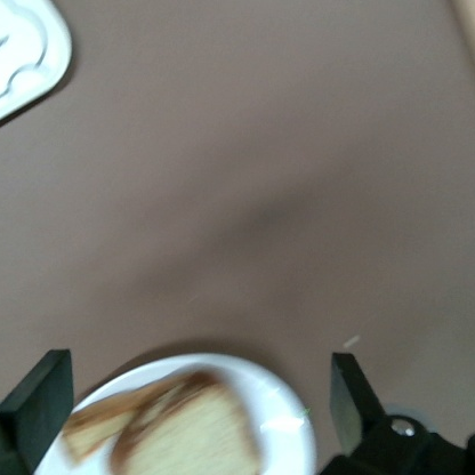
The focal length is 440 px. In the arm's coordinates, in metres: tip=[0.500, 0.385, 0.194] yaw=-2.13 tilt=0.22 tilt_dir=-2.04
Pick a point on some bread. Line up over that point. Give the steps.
Bread: pixel (190, 432)
Going straight down, the gripper lands at: (164, 254)
Offset right in the picture ~ 0.011 m
Offset up in the picture ~ -0.119 m
Picture right, in the arm's axes = (cos(yaw), sin(yaw)) = (cos(-2.13), sin(-2.13)) = (-0.531, -0.848)
Picture up, in the arm's axes = (-sin(yaw), cos(yaw)) = (0.848, -0.531)
Move = offset right * picture right + offset up * picture up = 0.011 * (-0.531, -0.848) + (-0.119) * (0.848, -0.531) = (-0.107, 0.054) m
New position = tip + move = (0.500, 0.385) + (-0.107, 0.054) = (0.393, 0.439) m
Length of the move = sqrt((-0.107)**2 + 0.054**2) = 0.120 m
Lined up before the move (within 0.02 m)? 0.120 >= 0.02, so no
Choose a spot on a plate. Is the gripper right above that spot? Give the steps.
Plate: pixel (279, 415)
Going straight down, the gripper lands at: (164, 254)
Offset right in the picture ~ 0.091 m
Offset up in the picture ~ -0.139 m
Picture right, in the arm's axes = (cos(yaw), sin(yaw)) = (cos(-2.13), sin(-2.13)) = (-0.531, -0.848)
Picture up, in the arm's axes = (-sin(yaw), cos(yaw)) = (0.848, -0.531)
Move = offset right * picture right + offset up * picture up = 0.091 * (-0.531, -0.848) + (-0.139) * (0.848, -0.531) = (-0.166, -0.003) m
New position = tip + move = (0.500, 0.385) + (-0.166, -0.003) = (0.334, 0.382) m
Length of the move = sqrt((-0.166)**2 + (-0.003)**2) = 0.166 m
Lined up (within 0.02 m)? 0.166 >= 0.02, so no
